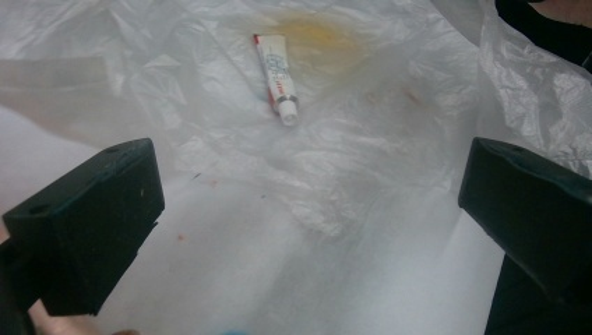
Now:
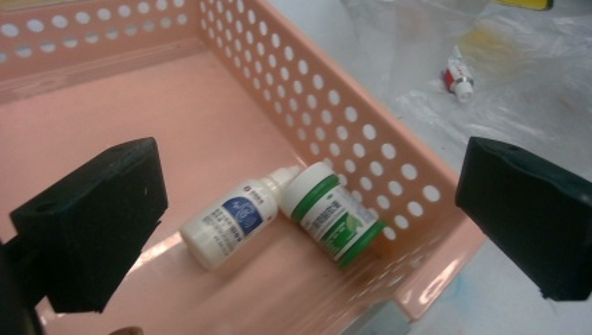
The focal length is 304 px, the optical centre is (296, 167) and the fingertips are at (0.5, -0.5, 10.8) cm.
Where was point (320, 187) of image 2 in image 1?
out of view
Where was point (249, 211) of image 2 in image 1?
out of view
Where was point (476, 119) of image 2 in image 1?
[308, 143]
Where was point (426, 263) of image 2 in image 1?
out of view
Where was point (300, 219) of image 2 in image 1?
out of view
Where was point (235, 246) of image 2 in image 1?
out of view
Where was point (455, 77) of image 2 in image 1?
[275, 97]
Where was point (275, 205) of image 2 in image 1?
out of view
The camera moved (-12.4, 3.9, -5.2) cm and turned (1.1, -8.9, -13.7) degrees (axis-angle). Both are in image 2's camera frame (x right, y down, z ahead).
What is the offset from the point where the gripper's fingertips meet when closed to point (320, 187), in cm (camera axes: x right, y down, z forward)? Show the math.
Match in image 1: out of view, so can't triangulate
Estimated depth: about 17.6 cm
Right of the camera = (x - centre x) * depth / focal length = (320 - 296) * 17.6 / 304 = 1.4 cm
Down from the camera = (y - centre y) * depth / focal length = (187 - 167) * 17.6 / 304 = 1.2 cm
Offset = (right, down, depth) - fingertips = (1.4, 1.2, 17.6) - (0.5, -0.5, 10.8) = (0.9, 1.7, 6.8) cm
Between the fingers? no
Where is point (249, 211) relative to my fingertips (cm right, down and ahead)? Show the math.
Match in image 1: out of view, so can't triangulate
Estimated depth: about 17.3 cm
Right of the camera = (x - centre x) * depth / focal length = (249 - 296) * 17.3 / 304 = -2.7 cm
Down from the camera = (y - centre y) * depth / focal length = (211 - 167) * 17.3 / 304 = 2.5 cm
Offset = (right, down, depth) - fingertips = (-2.7, 2.5, 17.3) - (0.5, -0.5, 10.8) = (-3.2, 3.0, 6.5) cm
Between the fingers? no
